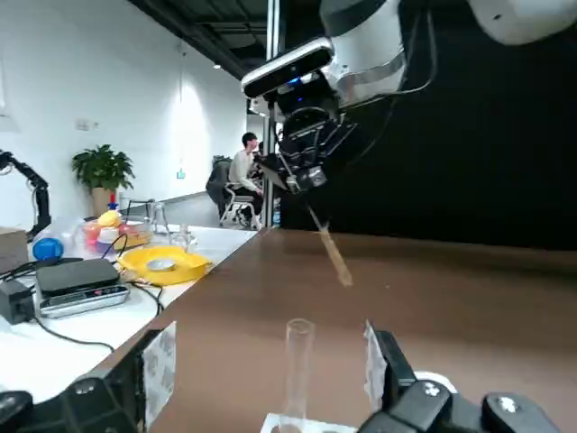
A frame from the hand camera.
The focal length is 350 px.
What's the distance from my viewpoint to the surface at x=133, y=356? Answer in a sentence. -> It's about 115 millimetres away.
How far is the surface at x=336, y=290 from where the picture was taken? Answer in a sentence. -> The depth is 769 millimetres.
Say the depth of the surface at x=416, y=115. Answer in a sentence. -> I'd say 1241 millimetres.
